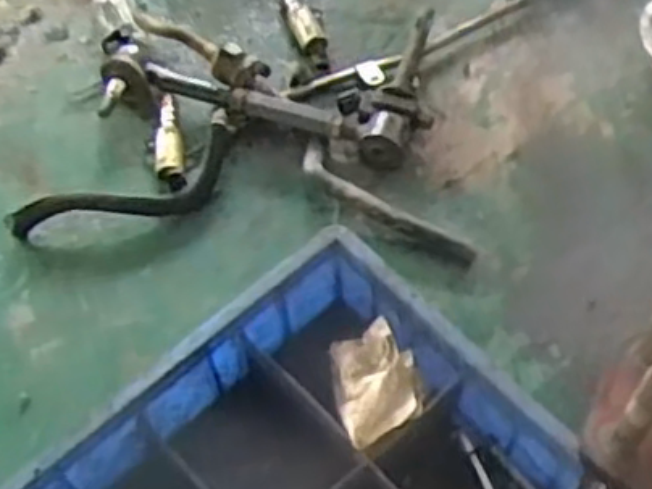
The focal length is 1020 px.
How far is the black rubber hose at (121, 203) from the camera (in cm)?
93.9
